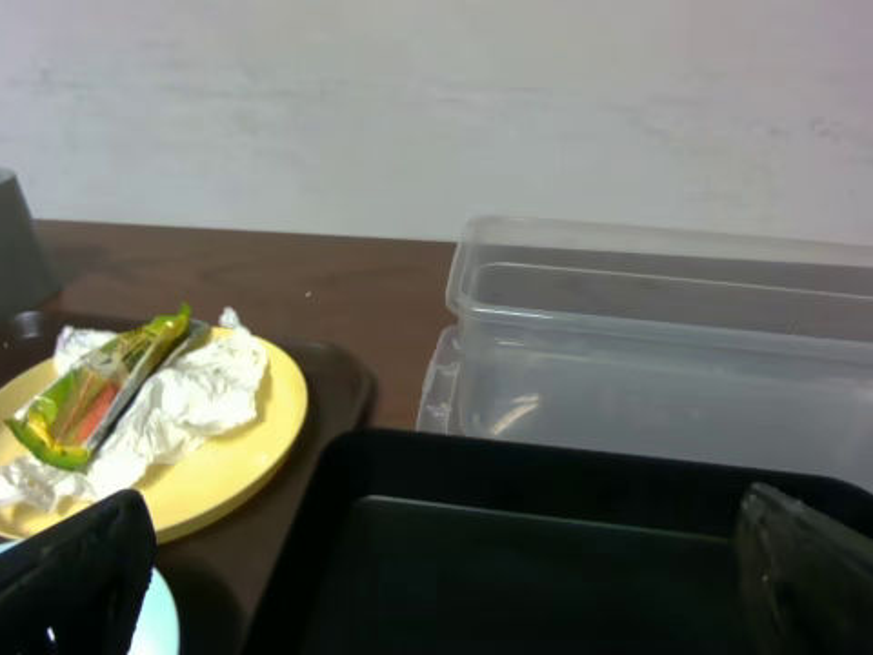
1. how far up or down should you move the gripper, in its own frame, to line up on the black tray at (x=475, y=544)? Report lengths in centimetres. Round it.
15 cm down
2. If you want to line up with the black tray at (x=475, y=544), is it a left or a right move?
Right
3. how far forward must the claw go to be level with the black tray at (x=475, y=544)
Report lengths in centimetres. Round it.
15 cm
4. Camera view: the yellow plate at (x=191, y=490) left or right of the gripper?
Left
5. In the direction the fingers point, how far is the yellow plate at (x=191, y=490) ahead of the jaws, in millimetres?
174 mm
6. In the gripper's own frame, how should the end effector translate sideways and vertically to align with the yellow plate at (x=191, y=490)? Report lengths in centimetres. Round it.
13 cm left, then 14 cm down
